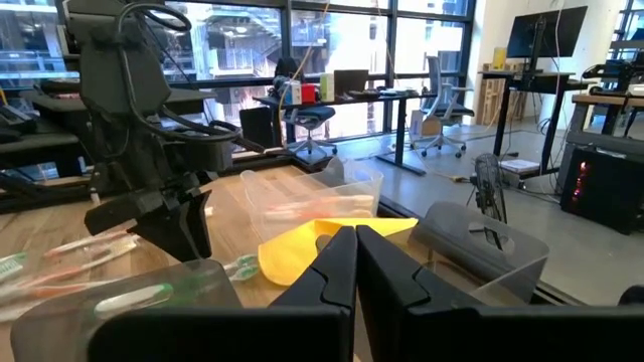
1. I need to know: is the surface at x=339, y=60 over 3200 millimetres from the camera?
yes
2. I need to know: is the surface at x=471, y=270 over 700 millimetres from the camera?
no
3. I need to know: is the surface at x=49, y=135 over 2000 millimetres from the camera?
no
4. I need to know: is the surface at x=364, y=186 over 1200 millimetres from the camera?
no
